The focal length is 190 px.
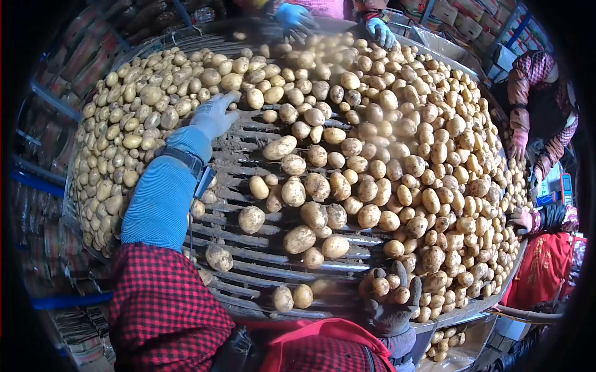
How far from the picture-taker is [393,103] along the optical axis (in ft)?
1.319

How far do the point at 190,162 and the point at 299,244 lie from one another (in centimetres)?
24.9

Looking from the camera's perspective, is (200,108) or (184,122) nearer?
(200,108)

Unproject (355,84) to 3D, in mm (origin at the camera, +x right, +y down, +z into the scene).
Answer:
(138, -270, 419)

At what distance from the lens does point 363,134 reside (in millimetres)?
394

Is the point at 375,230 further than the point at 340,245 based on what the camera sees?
Yes

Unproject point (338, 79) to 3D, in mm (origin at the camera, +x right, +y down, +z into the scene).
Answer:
(97, -288, 433)

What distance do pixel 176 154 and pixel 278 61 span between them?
1.448 ft

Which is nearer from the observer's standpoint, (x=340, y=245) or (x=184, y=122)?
(x=340, y=245)

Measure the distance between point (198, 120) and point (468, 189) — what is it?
681mm

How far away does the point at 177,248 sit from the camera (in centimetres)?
22.9

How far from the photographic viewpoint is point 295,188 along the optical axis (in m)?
0.361

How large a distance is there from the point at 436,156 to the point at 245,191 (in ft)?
1.458

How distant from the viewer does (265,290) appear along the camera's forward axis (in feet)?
1.210

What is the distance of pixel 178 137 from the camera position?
0.282 metres

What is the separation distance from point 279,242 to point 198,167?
0.742 ft

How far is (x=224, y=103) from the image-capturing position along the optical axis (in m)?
0.365

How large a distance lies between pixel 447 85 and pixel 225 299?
882 millimetres

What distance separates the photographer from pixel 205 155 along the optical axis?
32.4cm

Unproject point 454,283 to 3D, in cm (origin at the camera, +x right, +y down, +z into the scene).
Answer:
(44.6, 27.4, 37.1)

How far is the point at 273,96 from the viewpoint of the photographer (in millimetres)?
426
